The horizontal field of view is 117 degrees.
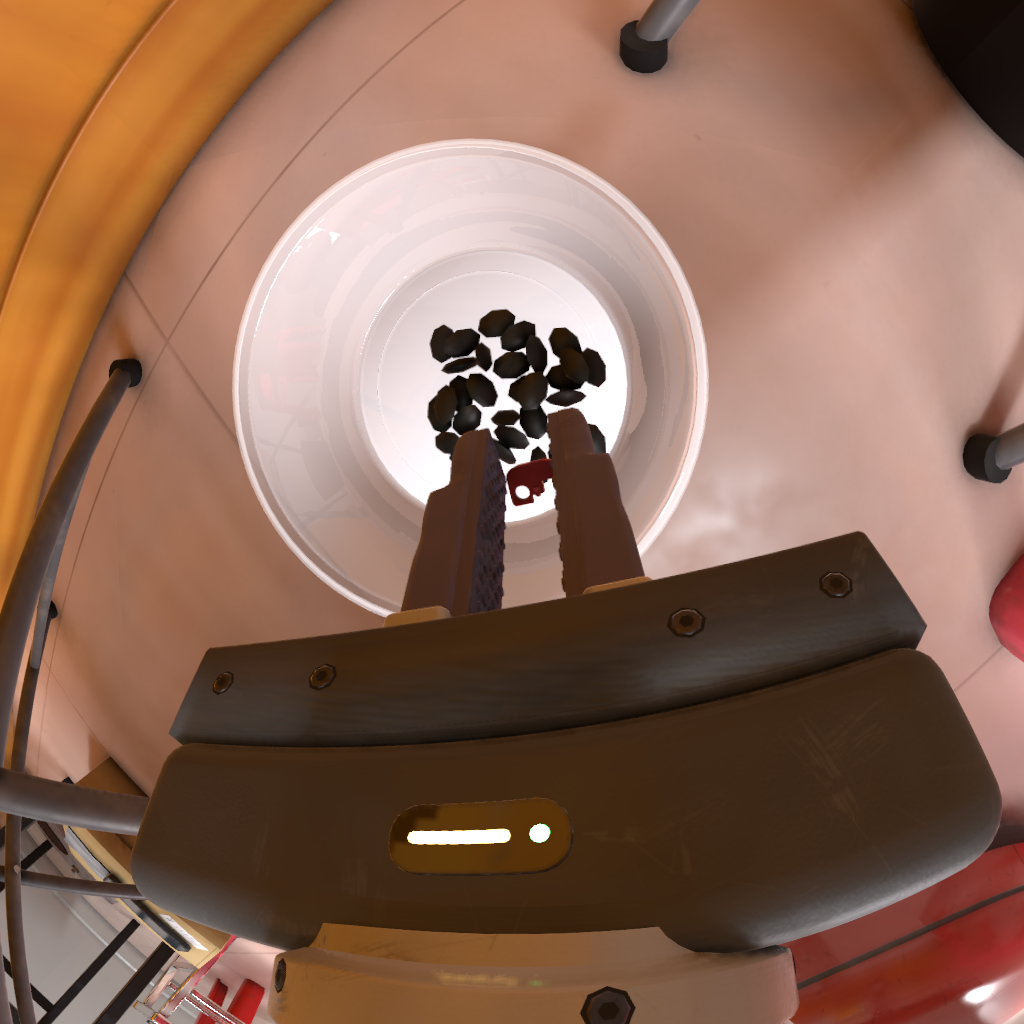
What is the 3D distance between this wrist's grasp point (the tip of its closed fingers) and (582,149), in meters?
0.212

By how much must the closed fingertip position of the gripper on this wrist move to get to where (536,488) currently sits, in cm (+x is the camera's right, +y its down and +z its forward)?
(0.3, 1.2, 0.3)

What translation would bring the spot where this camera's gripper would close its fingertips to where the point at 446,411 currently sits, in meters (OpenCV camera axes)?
(-0.040, -0.036, 0.121)

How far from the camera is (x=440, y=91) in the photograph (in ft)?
0.790

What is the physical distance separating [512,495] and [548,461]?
1.6 centimetres

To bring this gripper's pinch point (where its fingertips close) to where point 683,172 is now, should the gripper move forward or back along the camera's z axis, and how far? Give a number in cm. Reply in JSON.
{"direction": "forward", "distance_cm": 7.7}

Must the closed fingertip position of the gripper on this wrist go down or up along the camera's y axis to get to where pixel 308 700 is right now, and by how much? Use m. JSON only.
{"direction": "down", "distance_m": 0.046}

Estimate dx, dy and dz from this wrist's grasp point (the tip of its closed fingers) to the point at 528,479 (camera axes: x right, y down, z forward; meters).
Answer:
(0.001, 0.009, 0.003)

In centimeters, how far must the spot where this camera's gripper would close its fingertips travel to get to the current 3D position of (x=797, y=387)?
18.8

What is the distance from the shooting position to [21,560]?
6.96 inches

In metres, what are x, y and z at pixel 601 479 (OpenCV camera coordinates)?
(0.020, -0.007, 0.109)

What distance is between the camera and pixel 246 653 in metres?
0.074

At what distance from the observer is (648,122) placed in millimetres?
224

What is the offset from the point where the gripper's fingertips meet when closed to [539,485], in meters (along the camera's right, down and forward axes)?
(0.004, 0.011, 0.003)

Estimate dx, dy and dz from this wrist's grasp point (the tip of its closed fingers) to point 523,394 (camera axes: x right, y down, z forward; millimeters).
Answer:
(2, -43, 110)

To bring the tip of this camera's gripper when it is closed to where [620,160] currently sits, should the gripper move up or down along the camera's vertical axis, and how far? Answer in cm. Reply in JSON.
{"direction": "up", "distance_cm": 18.1}

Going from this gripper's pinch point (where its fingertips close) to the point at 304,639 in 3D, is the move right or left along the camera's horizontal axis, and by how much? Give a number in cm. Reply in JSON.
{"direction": "left", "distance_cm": 3.7}

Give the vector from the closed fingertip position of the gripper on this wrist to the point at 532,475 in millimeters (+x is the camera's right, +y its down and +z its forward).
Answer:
(2, 8, 2)

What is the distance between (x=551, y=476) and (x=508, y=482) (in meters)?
0.013

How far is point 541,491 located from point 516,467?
0.035 feet
